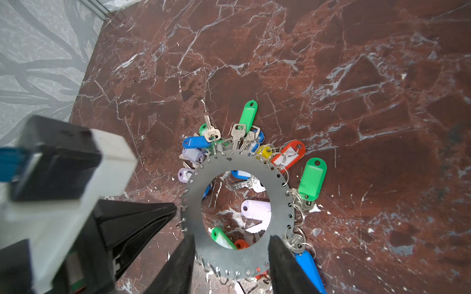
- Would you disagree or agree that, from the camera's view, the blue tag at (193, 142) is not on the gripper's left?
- Disagree
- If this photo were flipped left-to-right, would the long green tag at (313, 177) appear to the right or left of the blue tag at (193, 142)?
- Left
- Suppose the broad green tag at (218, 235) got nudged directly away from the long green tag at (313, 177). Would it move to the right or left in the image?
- Left
